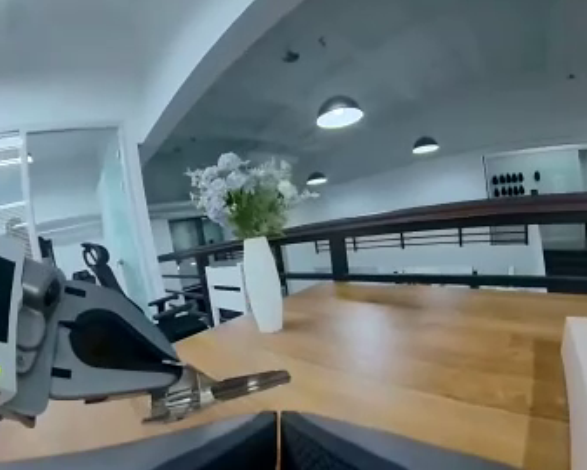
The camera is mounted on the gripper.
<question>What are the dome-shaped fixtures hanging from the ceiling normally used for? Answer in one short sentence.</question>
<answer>They are used to light the room.</answer>
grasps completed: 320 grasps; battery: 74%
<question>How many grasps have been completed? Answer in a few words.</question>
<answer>320 grasps</answer>
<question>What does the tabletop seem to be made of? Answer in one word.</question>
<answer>Wood</answer>
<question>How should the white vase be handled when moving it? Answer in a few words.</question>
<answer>Gently, keeping it upright</answer>
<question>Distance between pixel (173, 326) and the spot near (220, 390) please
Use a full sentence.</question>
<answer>The distance of pixel (173, 326) from the spot near (220, 390) is about 63.0 in.</answer>
